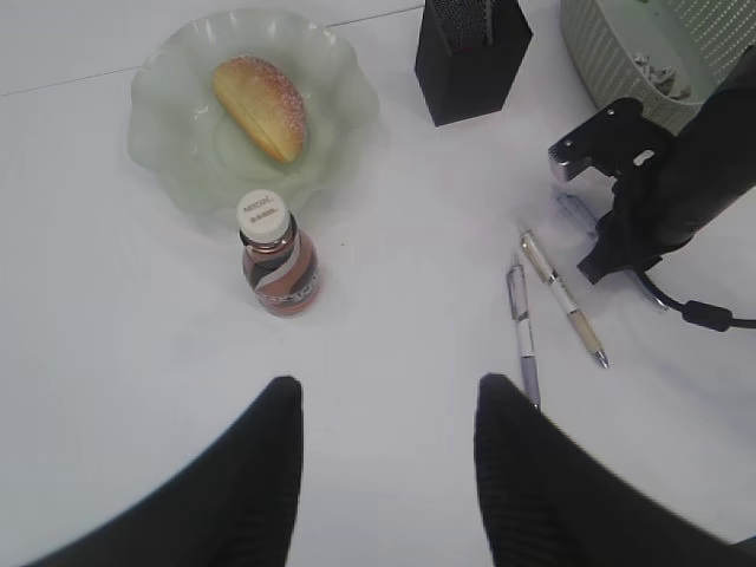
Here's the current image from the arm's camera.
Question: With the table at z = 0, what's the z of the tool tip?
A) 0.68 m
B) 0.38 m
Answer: B

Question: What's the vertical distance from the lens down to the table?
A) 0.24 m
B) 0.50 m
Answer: B

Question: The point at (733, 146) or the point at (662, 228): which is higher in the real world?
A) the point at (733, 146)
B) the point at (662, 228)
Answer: A

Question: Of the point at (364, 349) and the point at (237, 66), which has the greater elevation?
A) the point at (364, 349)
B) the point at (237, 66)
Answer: B

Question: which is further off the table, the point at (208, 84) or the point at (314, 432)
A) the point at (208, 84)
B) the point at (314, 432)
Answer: A

